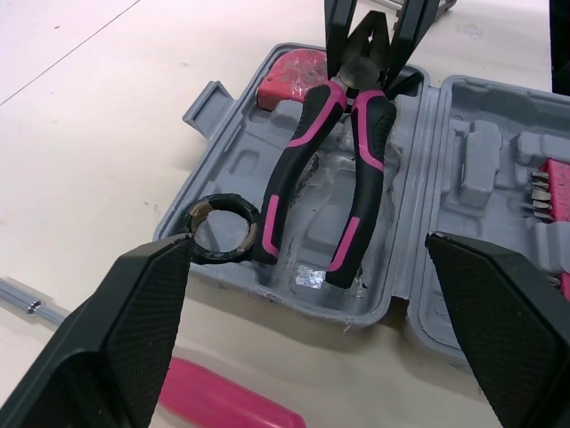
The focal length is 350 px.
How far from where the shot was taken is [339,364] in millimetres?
169

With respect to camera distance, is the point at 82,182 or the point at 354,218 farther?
the point at 82,182

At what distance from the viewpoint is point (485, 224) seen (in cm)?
20.2

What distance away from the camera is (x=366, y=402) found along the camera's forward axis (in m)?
0.162

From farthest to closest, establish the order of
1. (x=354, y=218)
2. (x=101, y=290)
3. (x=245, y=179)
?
(x=245, y=179) > (x=354, y=218) > (x=101, y=290)

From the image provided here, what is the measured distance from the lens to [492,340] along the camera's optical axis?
0.232ft

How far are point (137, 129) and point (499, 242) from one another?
258mm

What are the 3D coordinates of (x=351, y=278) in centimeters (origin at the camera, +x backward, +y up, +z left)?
(-15.4, -2.7, -3.1)

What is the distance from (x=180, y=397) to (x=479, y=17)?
0.436 meters

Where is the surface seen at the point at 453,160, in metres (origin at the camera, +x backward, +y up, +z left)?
(-0.220, 0.036, -0.110)

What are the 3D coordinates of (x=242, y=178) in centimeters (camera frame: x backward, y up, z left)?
(-22.2, 2.4, 2.5)

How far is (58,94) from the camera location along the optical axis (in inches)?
11.39

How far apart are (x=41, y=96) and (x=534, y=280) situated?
0.353 meters

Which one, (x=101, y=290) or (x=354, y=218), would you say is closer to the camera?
(x=101, y=290)

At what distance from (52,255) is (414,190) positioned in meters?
0.215

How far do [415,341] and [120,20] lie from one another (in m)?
0.401

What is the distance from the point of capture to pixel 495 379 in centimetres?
7.0

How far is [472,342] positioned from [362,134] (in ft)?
0.393

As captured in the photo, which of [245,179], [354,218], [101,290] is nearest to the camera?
[101,290]

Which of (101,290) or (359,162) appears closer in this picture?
(101,290)

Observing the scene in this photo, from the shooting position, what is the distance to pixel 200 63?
0.311 metres

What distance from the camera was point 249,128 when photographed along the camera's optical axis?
9.53 inches

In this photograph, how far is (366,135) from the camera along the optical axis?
0.572ft
